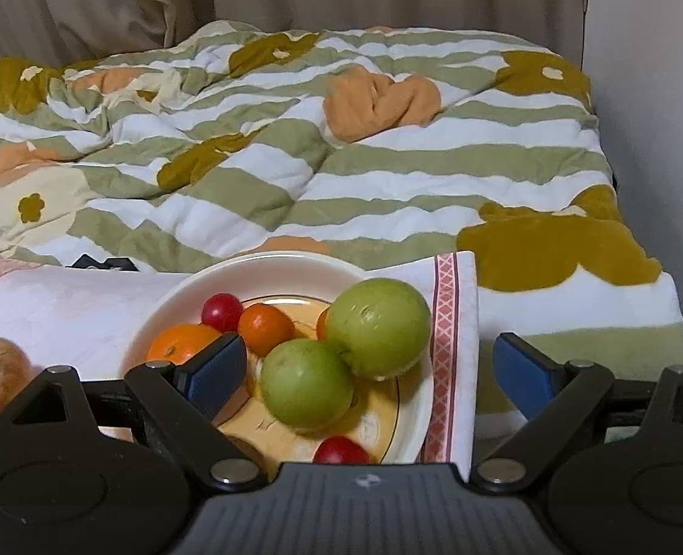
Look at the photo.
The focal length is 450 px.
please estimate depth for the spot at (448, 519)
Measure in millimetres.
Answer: Along the camera's viewing axis, the spot at (448, 519) is 50 millimeters out.
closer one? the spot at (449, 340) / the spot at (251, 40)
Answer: Out of the spot at (449, 340) and the spot at (251, 40), closest to the camera is the spot at (449, 340).
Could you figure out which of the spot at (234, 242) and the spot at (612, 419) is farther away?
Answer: Of the spot at (234, 242) and the spot at (612, 419), the one with the larger depth is the spot at (234, 242).
